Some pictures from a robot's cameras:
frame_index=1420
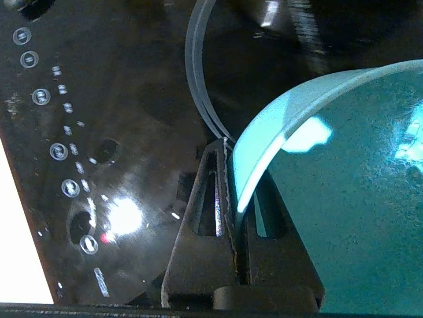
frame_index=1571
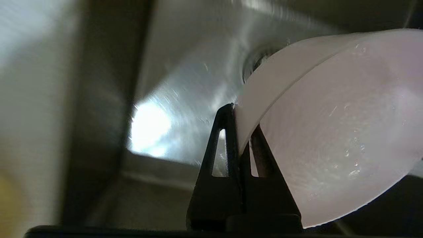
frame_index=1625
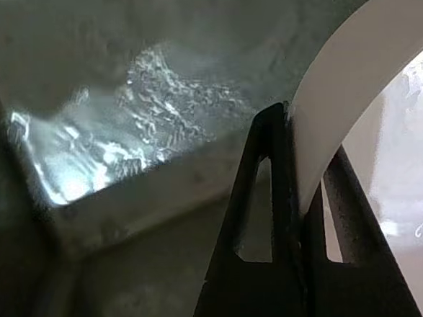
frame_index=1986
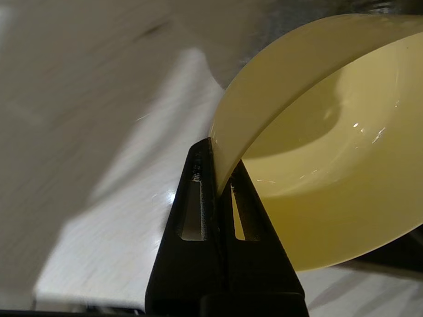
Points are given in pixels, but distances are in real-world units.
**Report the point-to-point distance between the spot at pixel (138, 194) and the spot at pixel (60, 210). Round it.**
7 cm.

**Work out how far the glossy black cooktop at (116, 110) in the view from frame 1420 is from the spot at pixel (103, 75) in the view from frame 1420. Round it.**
3 cm.

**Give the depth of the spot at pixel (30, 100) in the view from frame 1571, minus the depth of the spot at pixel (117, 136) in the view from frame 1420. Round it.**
-6 cm.

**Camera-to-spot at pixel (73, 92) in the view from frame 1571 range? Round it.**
19 cm.

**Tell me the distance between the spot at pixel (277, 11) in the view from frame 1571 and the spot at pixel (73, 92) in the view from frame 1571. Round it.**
37 cm.

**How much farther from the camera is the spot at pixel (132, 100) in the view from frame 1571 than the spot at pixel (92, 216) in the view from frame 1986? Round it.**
16 cm.

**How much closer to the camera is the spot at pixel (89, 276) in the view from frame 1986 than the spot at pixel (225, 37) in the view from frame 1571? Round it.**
13 cm.

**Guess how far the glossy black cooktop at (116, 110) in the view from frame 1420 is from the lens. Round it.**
23 cm.

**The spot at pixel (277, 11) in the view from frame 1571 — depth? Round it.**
40 cm.

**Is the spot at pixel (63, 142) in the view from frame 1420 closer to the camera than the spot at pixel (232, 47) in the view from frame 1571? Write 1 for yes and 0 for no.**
1

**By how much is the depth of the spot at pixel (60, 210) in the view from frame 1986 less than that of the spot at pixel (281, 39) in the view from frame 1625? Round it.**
23 cm.

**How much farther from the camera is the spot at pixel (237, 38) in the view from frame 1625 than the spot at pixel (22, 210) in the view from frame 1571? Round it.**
27 cm.

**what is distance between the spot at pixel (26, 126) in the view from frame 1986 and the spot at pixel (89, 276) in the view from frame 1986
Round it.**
16 cm.

